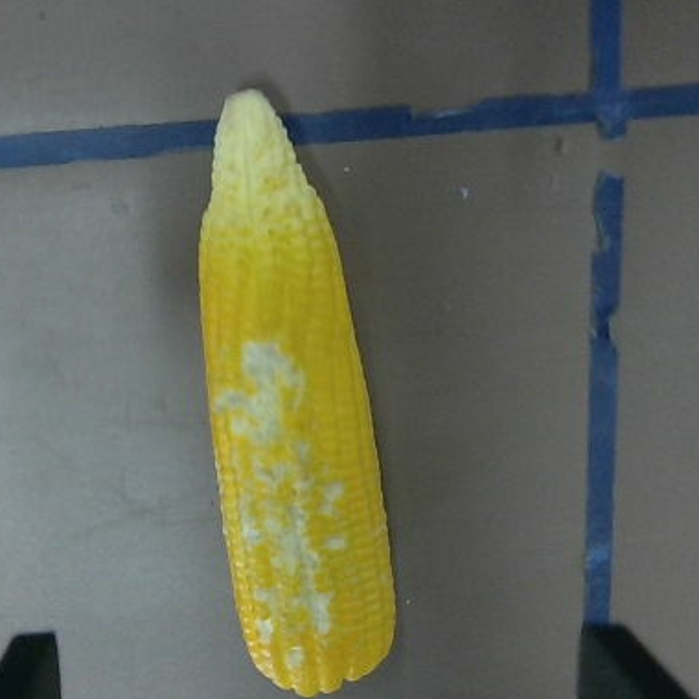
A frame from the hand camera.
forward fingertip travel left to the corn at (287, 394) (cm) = 8.7
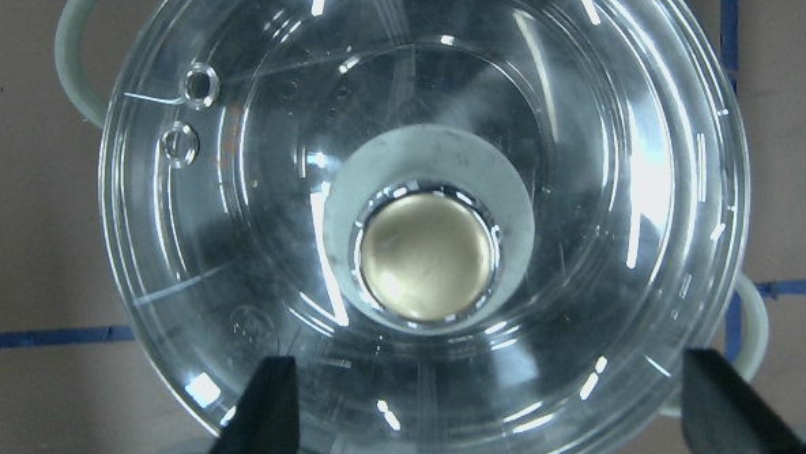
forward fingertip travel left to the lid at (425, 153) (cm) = 4.3
